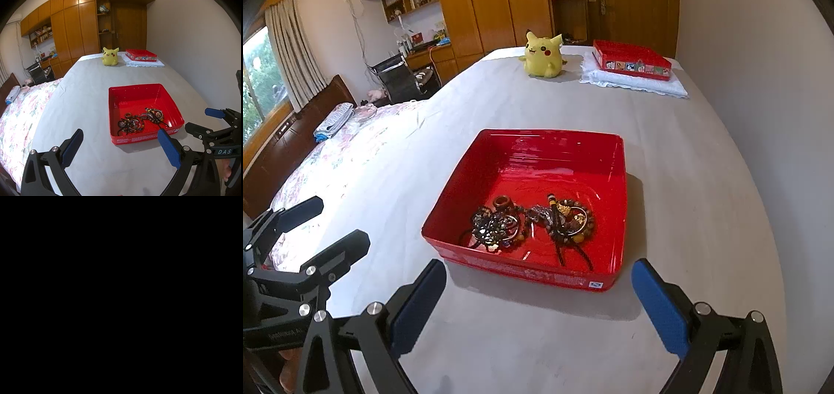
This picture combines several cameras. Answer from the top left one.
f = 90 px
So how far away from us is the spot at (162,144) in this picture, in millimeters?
95
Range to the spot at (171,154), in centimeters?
7.3
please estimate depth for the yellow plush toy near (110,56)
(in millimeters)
649
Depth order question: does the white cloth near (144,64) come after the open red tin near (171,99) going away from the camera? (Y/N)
Y
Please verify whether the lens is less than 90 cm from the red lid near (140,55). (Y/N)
Y
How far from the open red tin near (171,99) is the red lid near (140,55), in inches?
21.6
